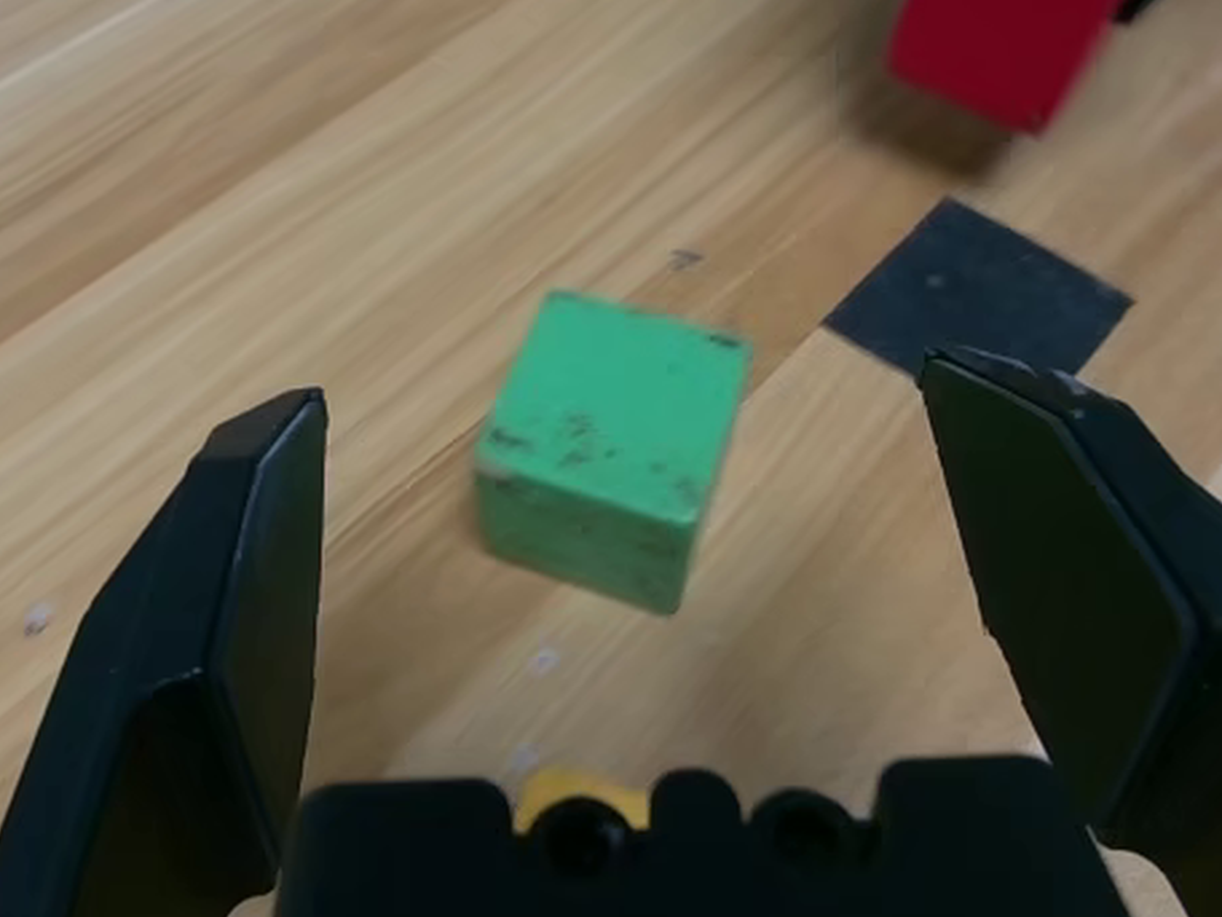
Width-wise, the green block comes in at 38 millimeters.
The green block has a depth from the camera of 174 millimeters.
